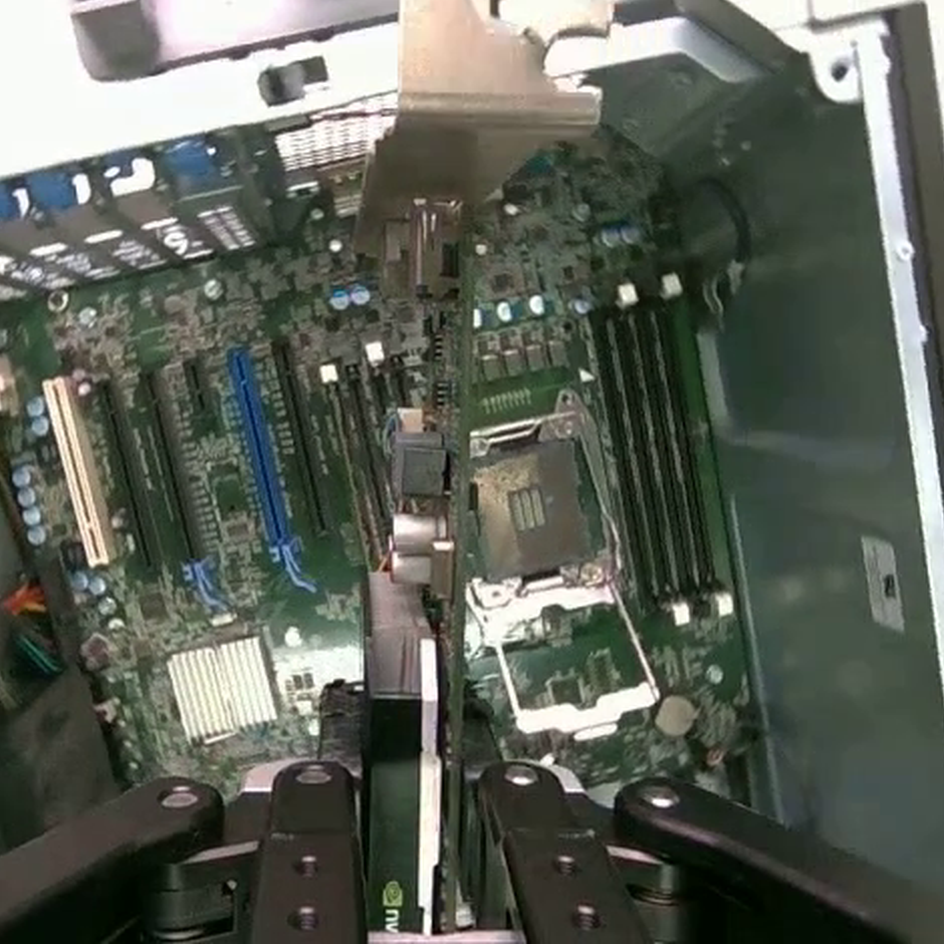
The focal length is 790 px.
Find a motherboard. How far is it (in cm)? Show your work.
Position in the image: (211, 420)
Opposite edges: (76, 599), (708, 436)
Apparent span = √((708 - 76)² + (599 - 436)²) = 653 px
True span ≈ 30.2 cm
Depth = focal length × true span / apparent span = 790 × 30.2 / 653 = 36.5 cm
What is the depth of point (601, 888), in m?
0.08
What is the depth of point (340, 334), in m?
0.36
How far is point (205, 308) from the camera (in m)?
0.36
